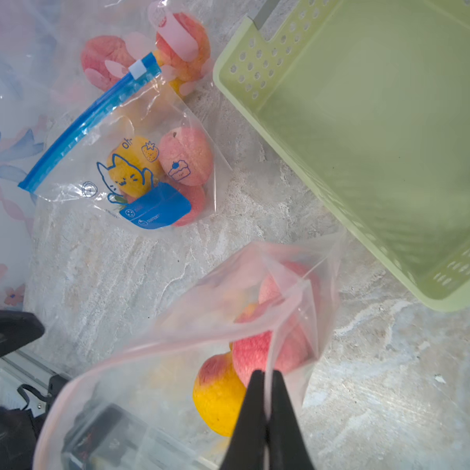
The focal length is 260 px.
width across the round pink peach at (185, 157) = 5.7cm
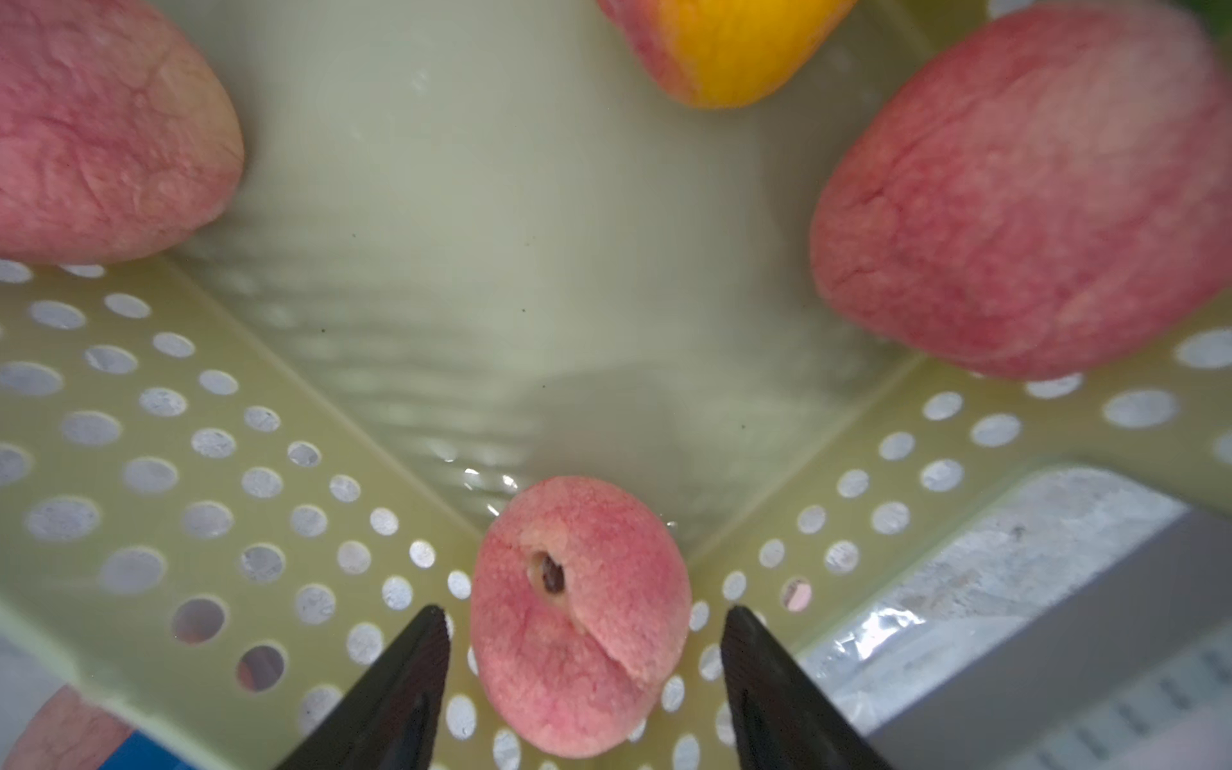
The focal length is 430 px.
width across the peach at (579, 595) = 5.8cm
